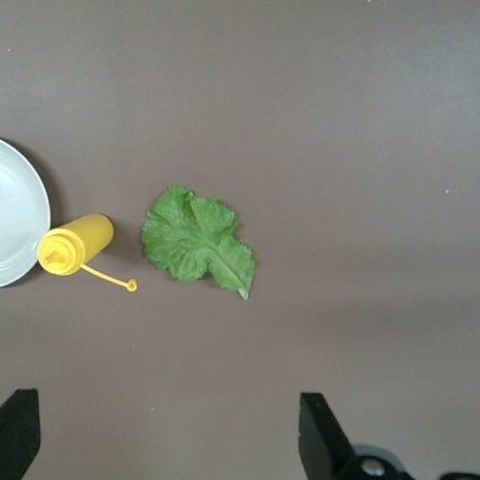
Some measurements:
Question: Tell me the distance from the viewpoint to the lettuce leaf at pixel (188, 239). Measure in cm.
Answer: 56.4

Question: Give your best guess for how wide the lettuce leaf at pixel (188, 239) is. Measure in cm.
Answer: 14.2

